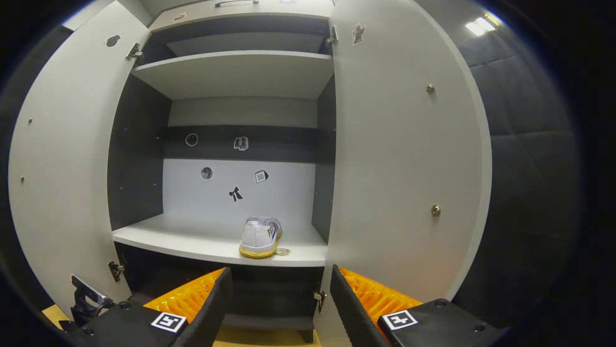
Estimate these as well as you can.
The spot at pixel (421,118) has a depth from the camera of 13.4 centimetres.
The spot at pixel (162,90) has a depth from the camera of 42.7 centimetres.
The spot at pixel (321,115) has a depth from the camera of 54.9 centimetres.
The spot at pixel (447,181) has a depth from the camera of 10.7 centimetres.
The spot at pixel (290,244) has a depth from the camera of 39.9 centimetres.
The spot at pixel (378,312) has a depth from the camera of 7.7 centimetres.
